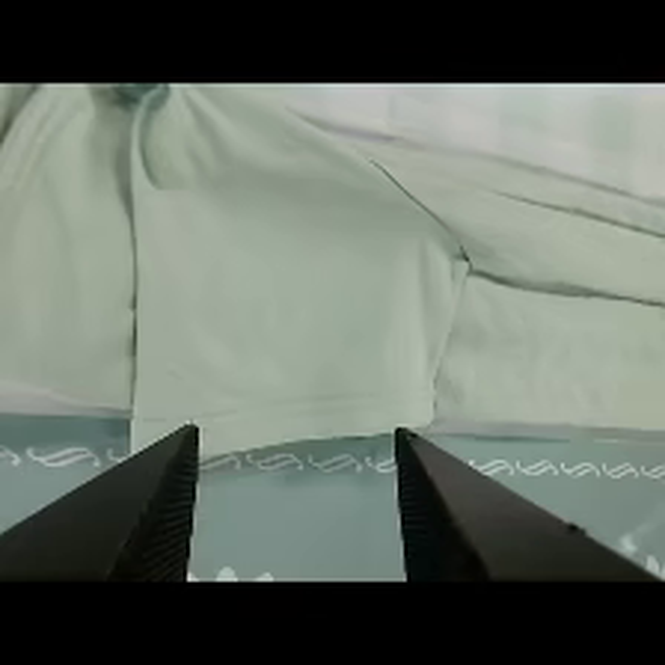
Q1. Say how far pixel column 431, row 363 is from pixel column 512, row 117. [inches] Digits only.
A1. 6.6

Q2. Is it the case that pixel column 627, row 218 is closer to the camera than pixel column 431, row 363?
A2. No

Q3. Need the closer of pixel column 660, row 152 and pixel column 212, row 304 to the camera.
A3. pixel column 212, row 304

